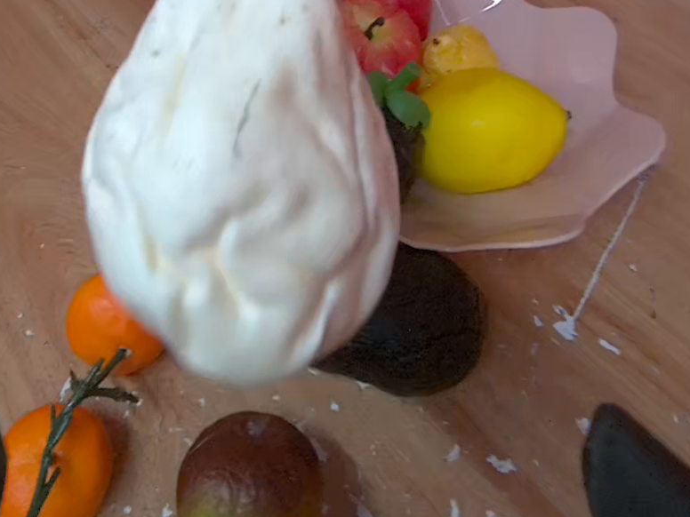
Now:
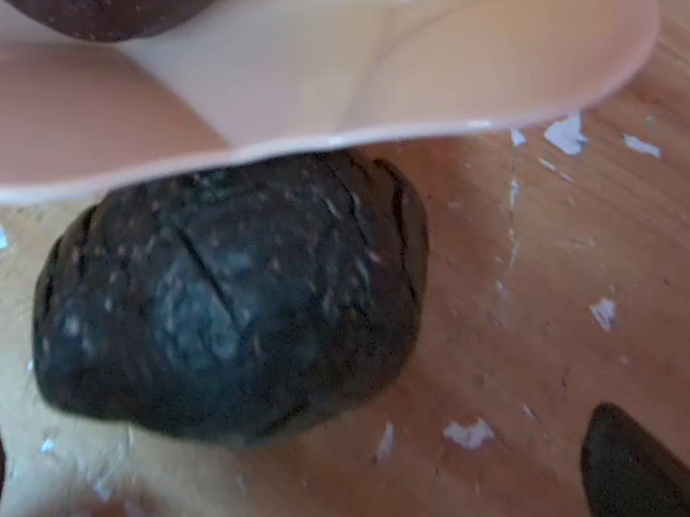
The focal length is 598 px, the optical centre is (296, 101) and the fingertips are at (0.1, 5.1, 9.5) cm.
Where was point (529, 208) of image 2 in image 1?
[541, 359]
